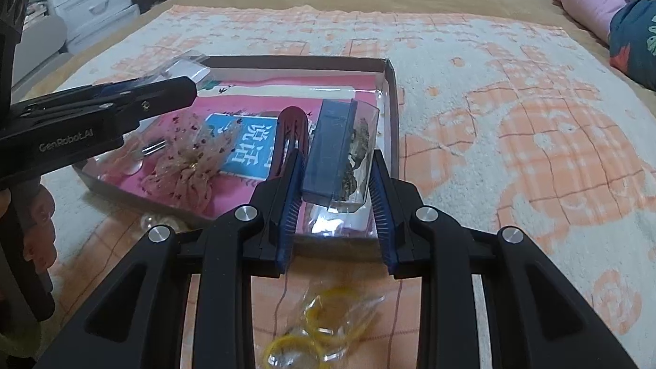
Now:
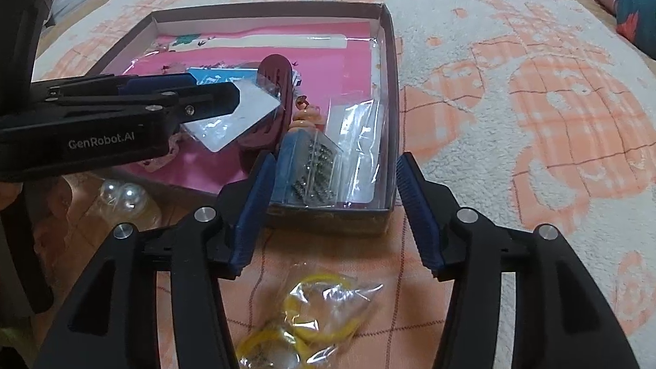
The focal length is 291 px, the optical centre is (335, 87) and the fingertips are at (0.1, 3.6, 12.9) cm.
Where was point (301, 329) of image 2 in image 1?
[318, 333]
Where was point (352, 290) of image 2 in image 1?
[360, 302]
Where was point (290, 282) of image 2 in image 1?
[309, 297]
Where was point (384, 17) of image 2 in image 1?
[388, 71]
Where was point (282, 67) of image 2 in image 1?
[299, 118]
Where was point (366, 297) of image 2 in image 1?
[370, 308]
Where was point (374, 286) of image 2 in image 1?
[377, 299]
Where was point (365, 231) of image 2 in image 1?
[372, 256]
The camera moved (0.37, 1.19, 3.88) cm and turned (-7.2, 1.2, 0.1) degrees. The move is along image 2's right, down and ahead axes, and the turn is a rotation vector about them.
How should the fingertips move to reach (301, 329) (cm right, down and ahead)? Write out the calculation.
In image 1: (318, 333)
Lens distortion: too large to triangulate
Depth ≈ 9.6 cm
Right of the camera ≈ -1.5 cm
Down from the camera ≈ 10.9 cm
From the fingertips = (right, down, depth) − fingertips = (-1.5, 10.9, 9.6) − (0.1, 3.6, 12.9) = (-1.6, 7.3, -3.3) cm
If I closed now, would that point be between the fingertips? no
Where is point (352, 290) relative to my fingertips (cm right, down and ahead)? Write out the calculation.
In image 1: (360, 302)
Lens distortion: too large to triangulate
Depth ≈ 11.4 cm
Right of the camera ≈ 0.8 cm
Down from the camera ≈ 9.7 cm
From the fingertips = (right, down, depth) − fingertips = (0.8, 9.7, 11.4) − (0.1, 3.6, 12.9) = (0.7, 6.1, -1.5) cm
If I closed now, would that point be between the fingertips? no
